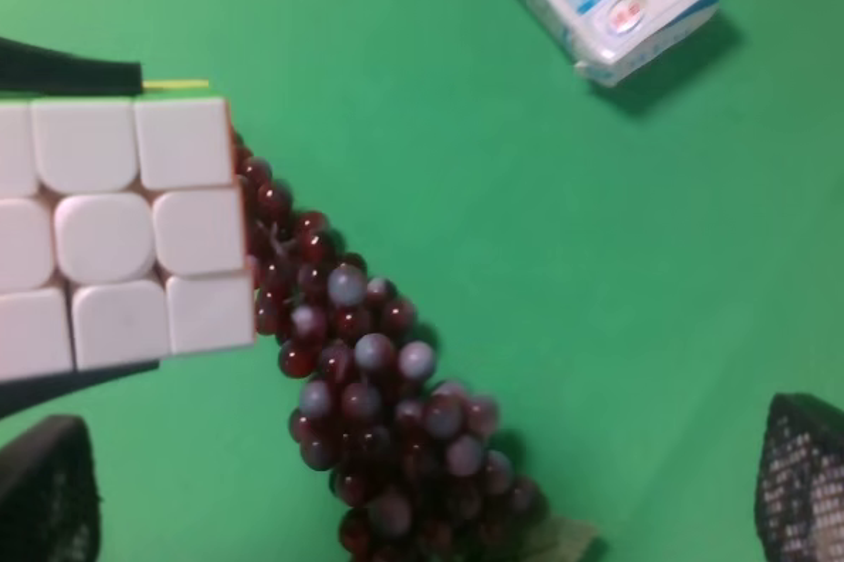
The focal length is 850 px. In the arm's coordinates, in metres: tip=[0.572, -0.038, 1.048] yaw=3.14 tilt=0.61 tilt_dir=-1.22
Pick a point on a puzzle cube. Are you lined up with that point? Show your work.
Puzzle cube: pixel (94, 232)
Going straight down, the gripper lands at: (547, 402)
Offset right in the picture ≈ -0.073 m
Offset up in the picture ≈ 0.040 m
Picture right, in the arm's axes = (cos(yaw), sin(yaw)) = (cos(3.14), sin(3.14)) = (-1.000, 0.002)
Picture up, in the arm's axes = (-sin(yaw), cos(yaw)) = (-0.002, -1.000)
Move = offset right · picture right + offset up · picture up = -0.073 · (-1.000, 0.002) + 0.040 · (-0.002, -1.000) = (0.073, -0.040) m
Target = tip + move = (0.572, -0.038) + (0.073, -0.040) = (0.645, -0.078) m
Distance to move = √(0.073² + (-0.040)²) = 0.083 m
Lined up (within 0.02 m)? 0.083 ≥ 0.02, so no
